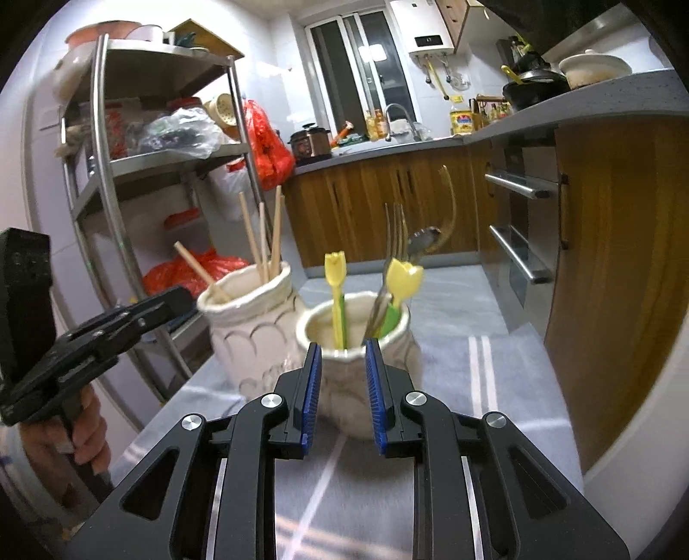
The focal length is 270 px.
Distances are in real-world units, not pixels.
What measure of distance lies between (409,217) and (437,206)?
184 mm

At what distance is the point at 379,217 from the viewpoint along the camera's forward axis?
1.573 metres

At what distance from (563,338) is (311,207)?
1.541m

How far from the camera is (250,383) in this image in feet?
0.598

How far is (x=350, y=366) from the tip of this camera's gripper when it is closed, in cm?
2.7

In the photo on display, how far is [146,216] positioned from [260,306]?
2.990 ft

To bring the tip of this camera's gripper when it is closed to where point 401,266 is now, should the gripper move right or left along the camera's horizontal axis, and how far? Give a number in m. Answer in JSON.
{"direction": "right", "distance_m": 0.036}

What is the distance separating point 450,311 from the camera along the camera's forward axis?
1193 millimetres

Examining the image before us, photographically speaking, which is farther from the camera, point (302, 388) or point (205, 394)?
point (205, 394)

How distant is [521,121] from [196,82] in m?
1.102

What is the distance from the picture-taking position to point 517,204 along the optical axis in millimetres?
659

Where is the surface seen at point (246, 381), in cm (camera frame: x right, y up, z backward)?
(-7.5, -7.4, -18.3)

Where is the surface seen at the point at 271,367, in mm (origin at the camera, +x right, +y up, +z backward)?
(-53, -59, -179)

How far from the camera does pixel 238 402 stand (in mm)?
255

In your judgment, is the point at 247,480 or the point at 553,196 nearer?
the point at 247,480

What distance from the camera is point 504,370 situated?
212 millimetres

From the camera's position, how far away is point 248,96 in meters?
1.296

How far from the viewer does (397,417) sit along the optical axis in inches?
2.97

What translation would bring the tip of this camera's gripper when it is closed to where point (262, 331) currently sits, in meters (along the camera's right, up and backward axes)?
(-0.059, 0.004, -0.047)

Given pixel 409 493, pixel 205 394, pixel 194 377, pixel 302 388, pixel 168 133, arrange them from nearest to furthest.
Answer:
pixel 302 388
pixel 409 493
pixel 205 394
pixel 194 377
pixel 168 133

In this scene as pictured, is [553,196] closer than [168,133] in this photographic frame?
Yes

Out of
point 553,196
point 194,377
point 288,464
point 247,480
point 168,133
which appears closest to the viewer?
point 247,480

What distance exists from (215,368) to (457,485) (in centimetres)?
34.9

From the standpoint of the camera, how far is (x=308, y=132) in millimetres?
1548

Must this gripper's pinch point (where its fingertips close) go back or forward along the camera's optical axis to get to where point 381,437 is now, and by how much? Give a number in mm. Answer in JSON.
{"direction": "back", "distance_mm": 60}

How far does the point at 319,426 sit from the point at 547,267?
0.604 metres

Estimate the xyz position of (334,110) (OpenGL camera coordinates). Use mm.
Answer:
(-93, 1483, -1912)
